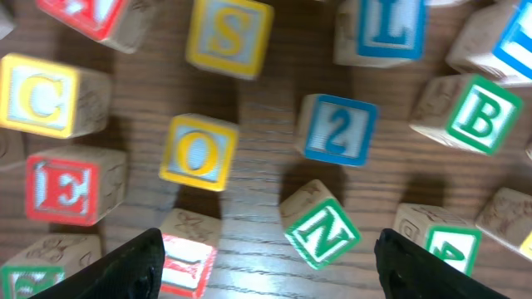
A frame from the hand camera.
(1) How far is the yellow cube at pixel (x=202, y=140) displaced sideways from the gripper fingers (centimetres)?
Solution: 2.8 centimetres to the left
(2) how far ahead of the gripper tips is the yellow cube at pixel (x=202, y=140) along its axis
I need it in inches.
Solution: 1.5 inches
